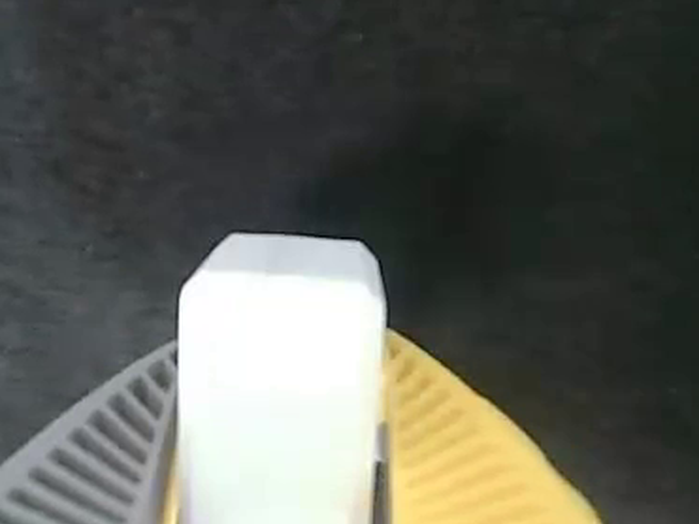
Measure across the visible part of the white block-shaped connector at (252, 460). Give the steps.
True span ≈ 2.3 cm
Endpoints: (178, 457), (371, 466)
Span in pixels = √((371 − 178)² + (466 − 457)²) = 193 px
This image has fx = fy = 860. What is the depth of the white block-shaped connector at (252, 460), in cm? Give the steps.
Depth = focal length × true span ÷ span in pixels = 860 × 2.3 ÷ 193 = 10.2 cm
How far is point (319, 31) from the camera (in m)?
0.12
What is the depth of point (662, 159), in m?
0.12
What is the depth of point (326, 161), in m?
0.12
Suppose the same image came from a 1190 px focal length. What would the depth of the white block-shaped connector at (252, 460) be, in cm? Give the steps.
Depth = focal length × true span ÷ span in pixels = 1190 × 2.3 ÷ 193 = 14.2 cm
